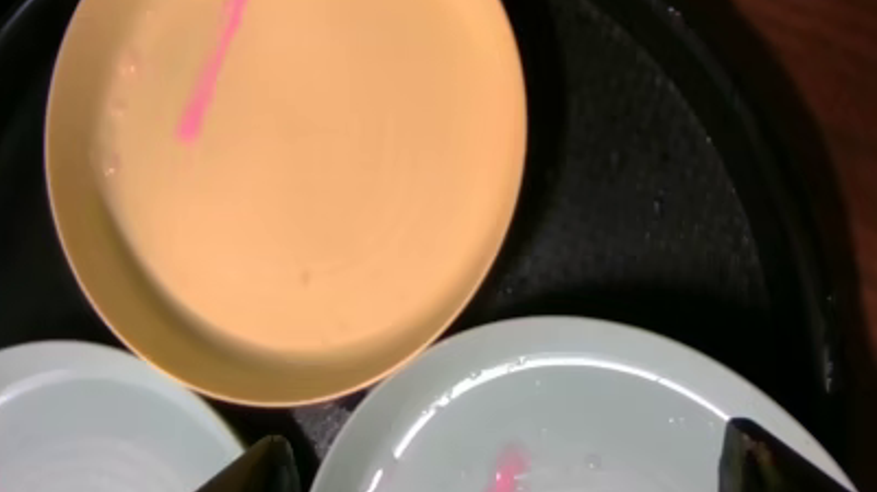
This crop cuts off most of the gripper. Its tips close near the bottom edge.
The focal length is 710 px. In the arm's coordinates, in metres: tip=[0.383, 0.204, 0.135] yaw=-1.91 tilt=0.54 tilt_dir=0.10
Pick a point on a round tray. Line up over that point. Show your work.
Round tray: at (659, 241)
Where the gripper would land: (594, 365)
Error right in the picture ≈ 0.019 m
Error up in the picture ≈ 0.037 m
Picture right, in the arm's axes = (cos(yaw), sin(yaw)) = (cos(-1.91), sin(-1.91)) = (-0.333, -0.943)
Picture up, in the arm's axes = (-sin(yaw), cos(yaw)) = (0.943, -0.333)
Move = error right × picture right + error up × picture up = 0.019 × (-0.333, -0.943) + 0.037 × (0.943, -0.333) = (0.029, -0.030) m
Target = tip + move = (0.383, 0.204) + (0.029, -0.030) = (0.412, 0.174) m
Distance to move = √(0.029² + (-0.030)²) = 0.042 m
Lined up already (within 0.02 m)? 0.042 ≥ 0.02, so no
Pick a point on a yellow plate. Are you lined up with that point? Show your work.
Yellow plate: at (285, 123)
Where the gripper would land: (594, 365)
Error right in the picture ≈ -0.112 m
Error up in the picture ≈ 0.081 m
Picture right, in the arm's axes = (cos(yaw), sin(yaw)) = (cos(-1.91), sin(-1.91)) = (-0.333, -0.943)
Picture up, in the arm's axes = (-sin(yaw), cos(yaw)) = (0.943, -0.333)
Move = error right × picture right + error up × picture up = -0.112 × (-0.333, -0.943) + 0.081 × (0.943, -0.333) = (0.114, 0.079) m
Target = tip + move = (0.383, 0.204) + (0.114, 0.079) = (0.497, 0.283) m
Distance to move = √(0.114² + 0.079²) = 0.139 m
Lined up (within 0.02 m)? 0.139 ≥ 0.02, so no
